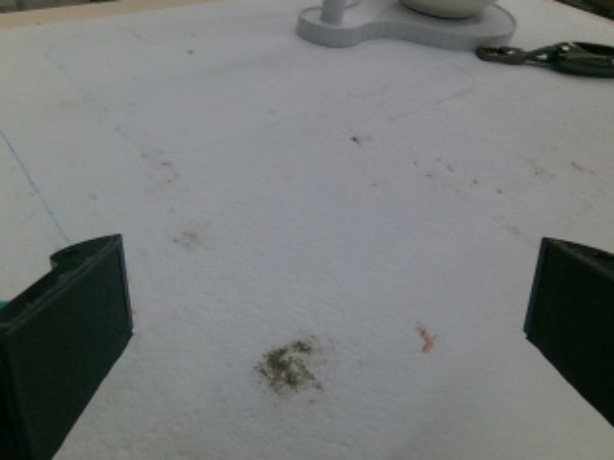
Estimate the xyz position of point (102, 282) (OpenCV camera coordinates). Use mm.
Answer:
(-40, 10, 80)

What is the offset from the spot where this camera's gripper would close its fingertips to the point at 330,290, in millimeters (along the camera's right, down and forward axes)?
(6, 18, 66)

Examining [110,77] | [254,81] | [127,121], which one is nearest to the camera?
[127,121]

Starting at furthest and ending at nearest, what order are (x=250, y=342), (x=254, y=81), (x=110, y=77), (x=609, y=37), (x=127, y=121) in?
1. (x=609, y=37)
2. (x=254, y=81)
3. (x=110, y=77)
4. (x=127, y=121)
5. (x=250, y=342)

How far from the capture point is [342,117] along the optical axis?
0.295m

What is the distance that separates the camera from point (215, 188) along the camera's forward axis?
0.217 m

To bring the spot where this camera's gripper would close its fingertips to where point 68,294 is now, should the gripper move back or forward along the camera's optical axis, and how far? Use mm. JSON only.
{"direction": "back", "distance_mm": 46}

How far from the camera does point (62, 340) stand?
66mm

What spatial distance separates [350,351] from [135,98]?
0.218 m

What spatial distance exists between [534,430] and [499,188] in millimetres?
150

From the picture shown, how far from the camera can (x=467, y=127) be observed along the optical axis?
312mm

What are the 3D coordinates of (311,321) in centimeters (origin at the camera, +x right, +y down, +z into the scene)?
(0.2, 3.6, 16.6)

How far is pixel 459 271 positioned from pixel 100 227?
0.551 feet

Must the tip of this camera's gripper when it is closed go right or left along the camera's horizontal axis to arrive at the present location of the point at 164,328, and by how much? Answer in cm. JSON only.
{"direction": "left", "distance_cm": 5.7}

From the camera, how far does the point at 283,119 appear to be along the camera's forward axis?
0.916 ft

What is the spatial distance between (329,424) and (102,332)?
8.8 centimetres

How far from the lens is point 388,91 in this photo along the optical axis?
13.31 inches

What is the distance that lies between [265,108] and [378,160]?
88mm

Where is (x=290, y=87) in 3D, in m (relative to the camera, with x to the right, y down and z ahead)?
(-0.013, -0.109, 0.318)

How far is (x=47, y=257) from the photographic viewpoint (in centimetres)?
16.8

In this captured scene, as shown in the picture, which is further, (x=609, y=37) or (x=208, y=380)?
(x=609, y=37)

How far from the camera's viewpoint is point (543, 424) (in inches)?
5.93

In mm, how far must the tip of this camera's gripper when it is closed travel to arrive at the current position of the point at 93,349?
60

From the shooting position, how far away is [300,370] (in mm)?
150

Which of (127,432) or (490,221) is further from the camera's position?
(490,221)

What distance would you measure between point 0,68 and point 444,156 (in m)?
0.308

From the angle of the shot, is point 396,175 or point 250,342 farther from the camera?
point 396,175
